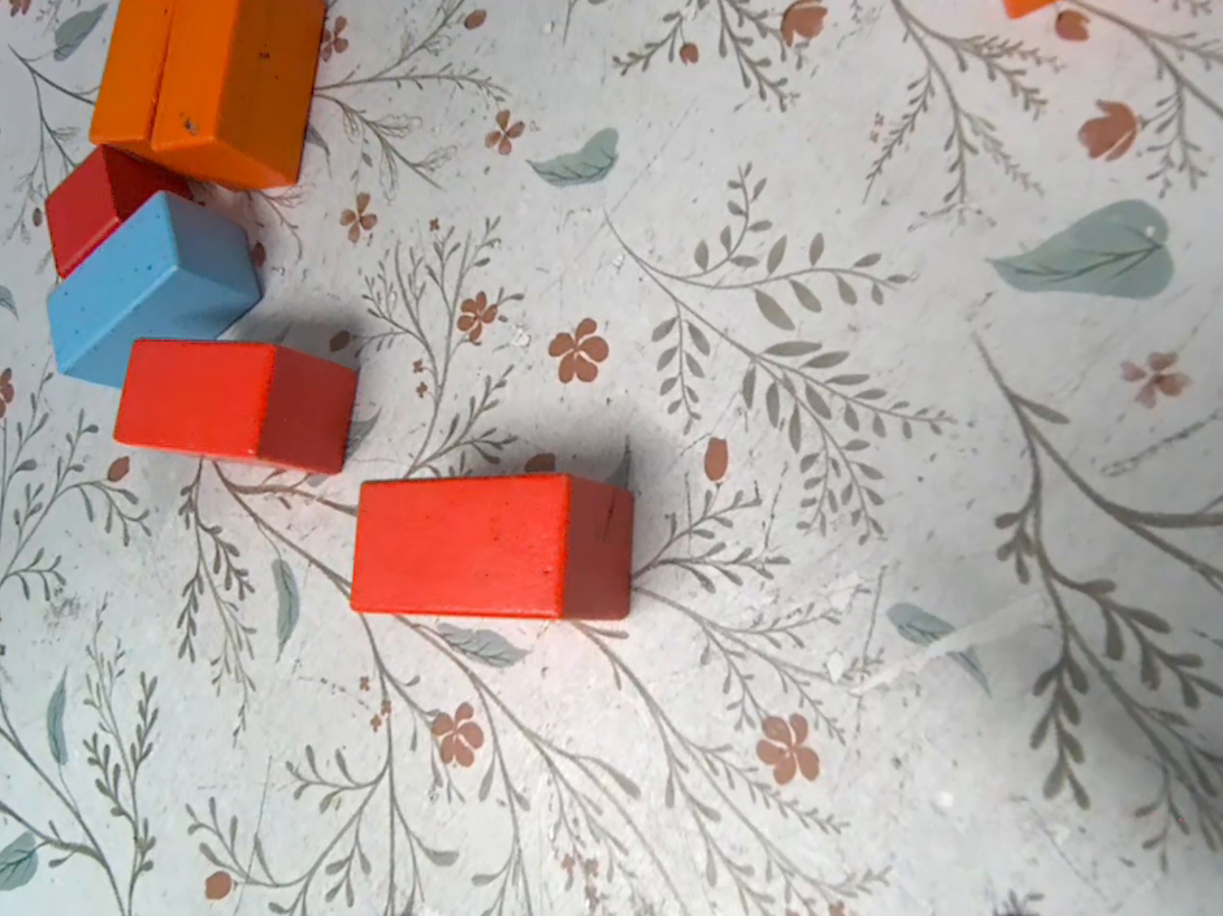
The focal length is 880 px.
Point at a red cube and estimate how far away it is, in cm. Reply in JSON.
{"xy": [113, 183], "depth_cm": 26.8}
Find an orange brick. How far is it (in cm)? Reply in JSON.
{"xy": [252, 16], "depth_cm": 26.0}
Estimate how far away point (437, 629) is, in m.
0.229
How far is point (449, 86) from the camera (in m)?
0.257
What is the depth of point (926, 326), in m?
0.189
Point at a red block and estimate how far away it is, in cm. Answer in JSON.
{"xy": [460, 546], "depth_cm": 19.4}
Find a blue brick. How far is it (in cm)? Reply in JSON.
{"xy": [165, 281], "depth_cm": 25.2}
